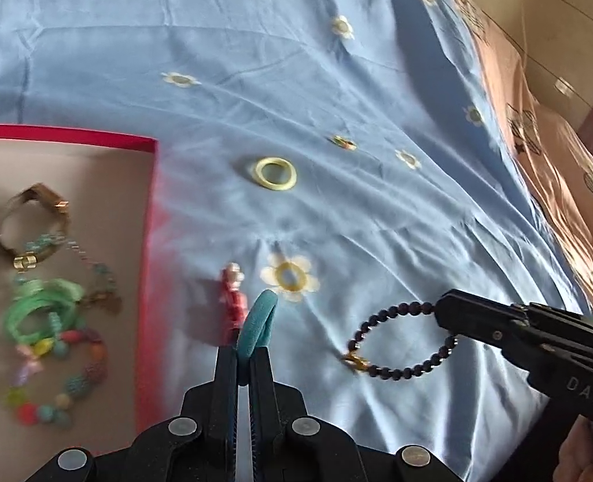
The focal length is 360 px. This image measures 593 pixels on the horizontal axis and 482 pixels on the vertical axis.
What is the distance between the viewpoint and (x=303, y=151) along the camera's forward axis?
14.71 inches

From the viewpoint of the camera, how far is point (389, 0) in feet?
2.099

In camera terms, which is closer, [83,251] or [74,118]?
[83,251]

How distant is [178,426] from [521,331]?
0.157 m

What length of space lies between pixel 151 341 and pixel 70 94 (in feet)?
0.994

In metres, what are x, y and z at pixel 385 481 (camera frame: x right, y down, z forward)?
(0.022, 0.051, 0.063)

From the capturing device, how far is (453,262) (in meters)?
0.364

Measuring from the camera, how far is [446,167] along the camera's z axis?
23.99 inches

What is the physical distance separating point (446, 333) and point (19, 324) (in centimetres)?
31.3

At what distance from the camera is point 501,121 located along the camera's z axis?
33.66 inches

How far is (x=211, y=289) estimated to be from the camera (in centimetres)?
23.2

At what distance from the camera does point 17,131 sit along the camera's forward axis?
0.232m

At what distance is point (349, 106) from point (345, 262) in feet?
1.153

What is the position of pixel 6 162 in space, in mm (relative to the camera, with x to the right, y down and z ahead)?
(-247, -76, 230)

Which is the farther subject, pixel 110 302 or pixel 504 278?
pixel 504 278

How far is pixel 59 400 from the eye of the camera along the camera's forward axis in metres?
0.140
